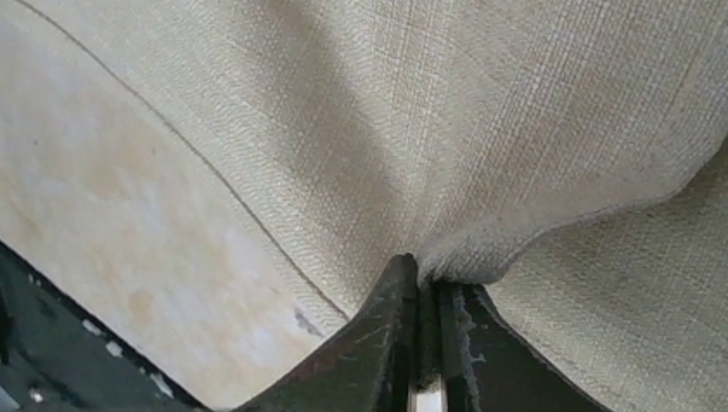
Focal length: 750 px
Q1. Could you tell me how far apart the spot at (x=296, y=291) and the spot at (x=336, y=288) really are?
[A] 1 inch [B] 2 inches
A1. A

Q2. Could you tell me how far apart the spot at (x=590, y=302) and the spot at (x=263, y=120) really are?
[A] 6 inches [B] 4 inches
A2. B

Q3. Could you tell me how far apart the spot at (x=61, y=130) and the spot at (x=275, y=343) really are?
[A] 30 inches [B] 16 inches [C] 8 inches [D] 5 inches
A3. D

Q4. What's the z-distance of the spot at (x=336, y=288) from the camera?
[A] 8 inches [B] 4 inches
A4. A

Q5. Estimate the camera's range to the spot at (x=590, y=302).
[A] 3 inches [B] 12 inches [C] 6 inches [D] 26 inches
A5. C

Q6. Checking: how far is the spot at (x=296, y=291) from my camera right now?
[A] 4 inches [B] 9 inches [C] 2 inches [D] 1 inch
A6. B

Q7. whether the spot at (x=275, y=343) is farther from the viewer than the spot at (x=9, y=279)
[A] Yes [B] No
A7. B

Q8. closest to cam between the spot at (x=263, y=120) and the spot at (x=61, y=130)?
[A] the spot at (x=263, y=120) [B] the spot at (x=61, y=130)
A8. A

